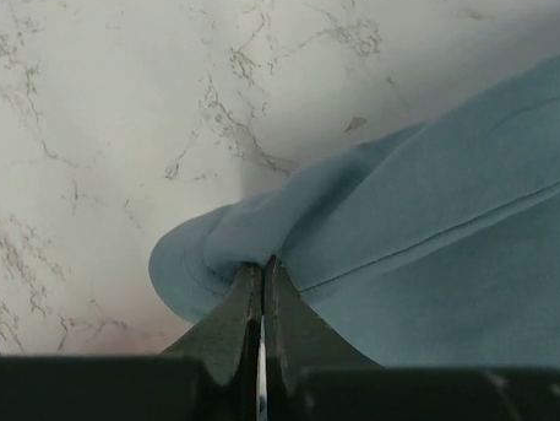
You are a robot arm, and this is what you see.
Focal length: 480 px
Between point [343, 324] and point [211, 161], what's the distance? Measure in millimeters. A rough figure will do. 118 mm
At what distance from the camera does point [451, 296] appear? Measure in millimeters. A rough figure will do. 241 mm
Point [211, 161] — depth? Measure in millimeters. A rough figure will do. 279 mm
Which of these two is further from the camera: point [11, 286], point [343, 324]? point [11, 286]
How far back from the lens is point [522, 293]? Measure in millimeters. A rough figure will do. 234 mm
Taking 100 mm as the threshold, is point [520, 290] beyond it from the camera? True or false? true
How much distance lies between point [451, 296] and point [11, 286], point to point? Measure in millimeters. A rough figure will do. 288 mm
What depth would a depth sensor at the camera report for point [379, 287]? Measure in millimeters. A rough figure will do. 246 mm
